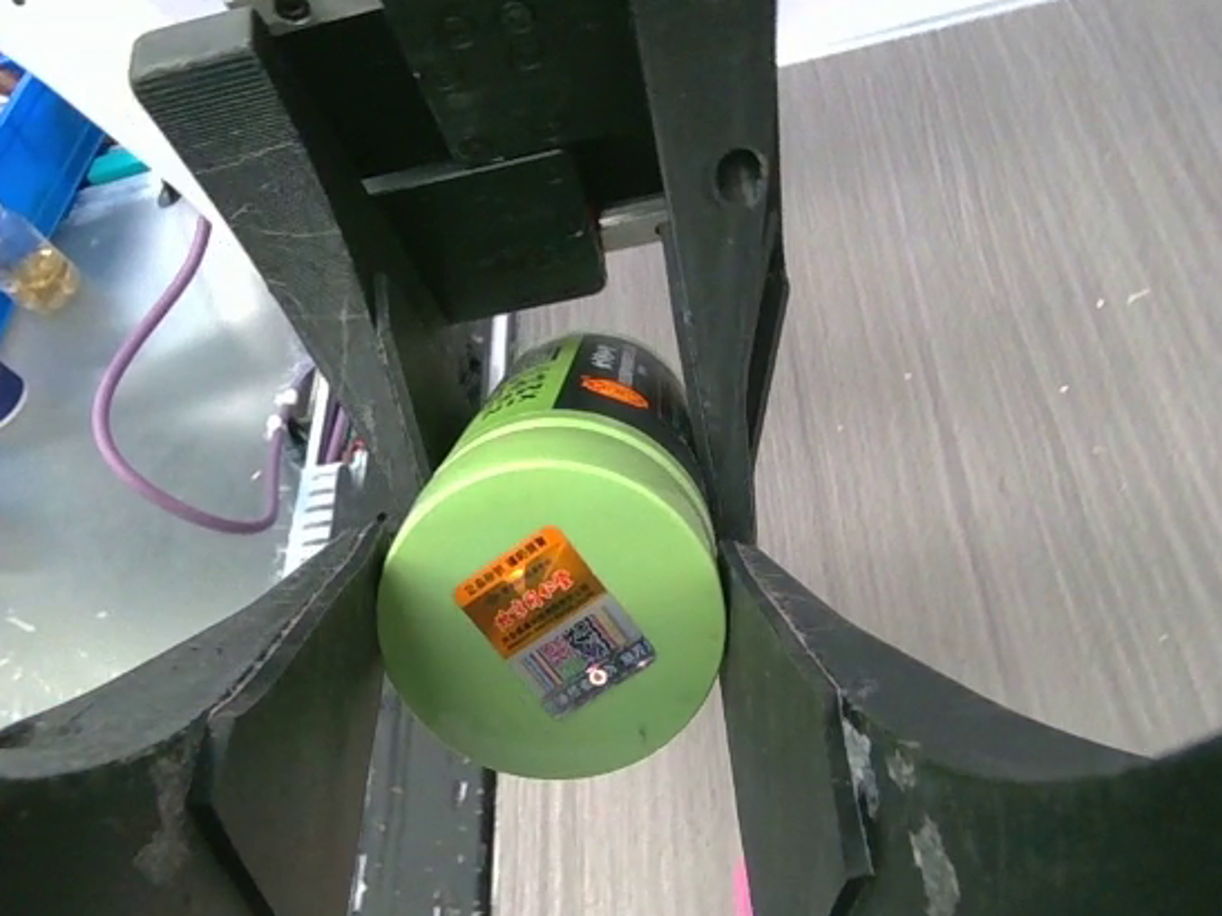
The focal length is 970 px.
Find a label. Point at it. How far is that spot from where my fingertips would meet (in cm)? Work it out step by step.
Where the fingertips would meet: pixel (548, 557), depth ≈ 14.9 cm
Label: pixel (559, 628), depth ≈ 13.4 cm
Ahead = object depth - fingertip depth = 13.4 - 14.9 = -1.5 cm
Right of the fingertips ≈ 0.2 cm
Down from the fingertips ≈ 0.8 cm
Distance = √(ahead² + right² + down²) = √((-1.5)² + 0.2² + 0.8²) = 1.7 cm
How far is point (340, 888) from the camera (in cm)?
11.8
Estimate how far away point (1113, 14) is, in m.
0.589
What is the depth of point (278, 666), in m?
0.094
